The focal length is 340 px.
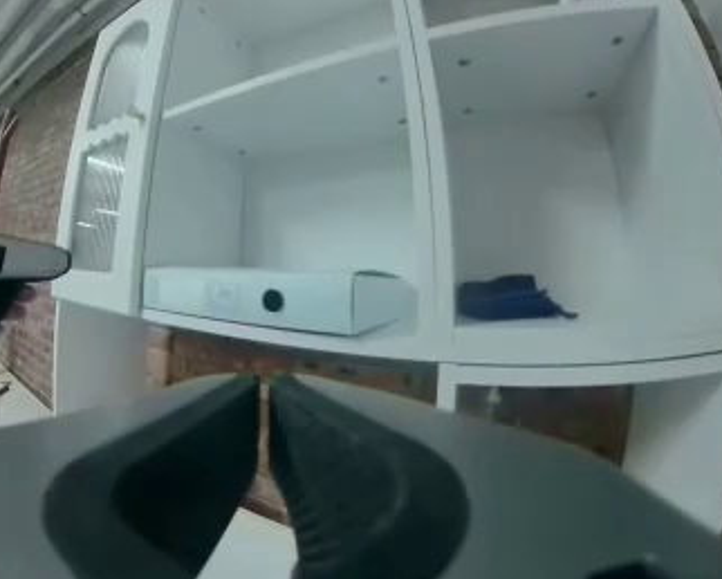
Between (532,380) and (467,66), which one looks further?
(467,66)

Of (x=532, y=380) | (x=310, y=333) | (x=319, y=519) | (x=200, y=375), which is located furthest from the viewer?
(x=200, y=375)

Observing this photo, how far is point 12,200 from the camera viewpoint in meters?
1.251

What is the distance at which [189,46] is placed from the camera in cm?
46.0

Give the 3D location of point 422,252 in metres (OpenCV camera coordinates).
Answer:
(0.056, -0.032, 0.317)

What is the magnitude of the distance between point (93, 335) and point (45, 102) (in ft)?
5.763

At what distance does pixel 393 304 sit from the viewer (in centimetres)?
39.9

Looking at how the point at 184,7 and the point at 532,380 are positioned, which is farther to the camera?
the point at 184,7

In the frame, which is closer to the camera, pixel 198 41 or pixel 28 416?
pixel 198 41

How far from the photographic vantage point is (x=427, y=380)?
62.8 centimetres

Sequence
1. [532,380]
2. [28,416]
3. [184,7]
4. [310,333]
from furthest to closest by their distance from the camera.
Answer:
[28,416]
[184,7]
[310,333]
[532,380]

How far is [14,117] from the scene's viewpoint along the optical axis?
48.7 cm

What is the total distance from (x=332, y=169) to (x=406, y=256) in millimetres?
206

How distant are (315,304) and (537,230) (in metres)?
0.365

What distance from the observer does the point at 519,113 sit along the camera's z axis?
0.478m

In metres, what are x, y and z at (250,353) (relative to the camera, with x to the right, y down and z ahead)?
(-0.239, 0.149, 0.737)

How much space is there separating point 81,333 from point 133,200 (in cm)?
37.6

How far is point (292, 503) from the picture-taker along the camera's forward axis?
0.347 ft

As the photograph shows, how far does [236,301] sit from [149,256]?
0.651 ft

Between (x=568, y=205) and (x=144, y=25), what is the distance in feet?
2.706

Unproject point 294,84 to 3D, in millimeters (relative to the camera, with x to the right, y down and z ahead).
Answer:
(-73, -259, 373)

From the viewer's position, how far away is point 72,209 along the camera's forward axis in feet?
1.599

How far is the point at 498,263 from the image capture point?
1.718ft
